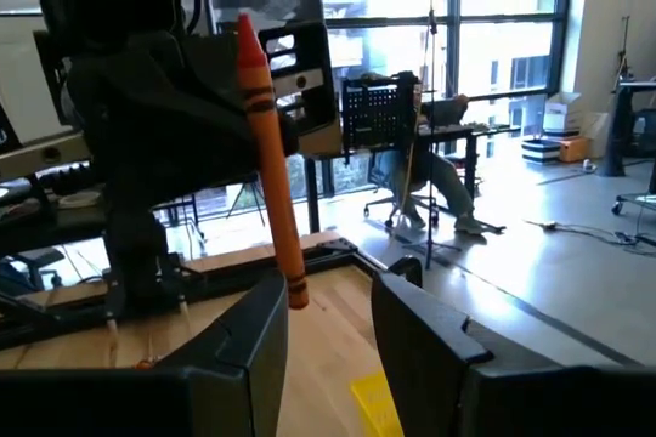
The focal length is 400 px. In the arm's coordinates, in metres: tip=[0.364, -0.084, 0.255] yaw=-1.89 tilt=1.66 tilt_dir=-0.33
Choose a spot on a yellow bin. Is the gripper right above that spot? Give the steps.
Yellow bin: at (369, 389)
Where the gripper would land: below the image
Error right in the image ~ 0.040 m
Error up in the image ~ 0.210 m
Image right, in the arm's axes = (cos(yaw), sin(yaw)) = (cos(-1.89), sin(-1.89)) = (-0.314, -0.949)
Image up, in the arm's axes = (-sin(yaw), cos(yaw)) = (0.949, -0.314)
Move = error right * image right + error up * image up = 0.040 * (-0.314, -0.949) + 0.210 * (0.949, -0.314) = (0.187, -0.104) m
New position = tip + move = (0.364, -0.084) + (0.187, -0.104) = (0.551, -0.188) m
Length of the move = sqrt(0.187**2 + (-0.104)**2) = 0.214 m
Lined up (within 0.02 m)? 0.214 >= 0.02, so no
